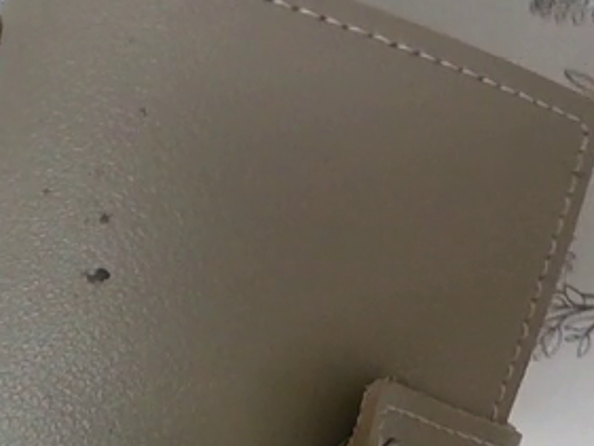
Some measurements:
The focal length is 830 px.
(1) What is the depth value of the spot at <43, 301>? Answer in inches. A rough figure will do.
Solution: Close to 4 in.
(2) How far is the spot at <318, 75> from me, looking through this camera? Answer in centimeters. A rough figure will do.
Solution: Close to 9 cm.
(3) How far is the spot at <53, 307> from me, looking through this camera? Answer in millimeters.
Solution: Maybe 93 mm.
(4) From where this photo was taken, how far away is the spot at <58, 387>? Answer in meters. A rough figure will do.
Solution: Looks like 0.09 m.
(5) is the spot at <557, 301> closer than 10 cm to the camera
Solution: no
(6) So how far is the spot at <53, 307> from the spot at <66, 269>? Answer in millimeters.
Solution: That's roughly 4 mm.
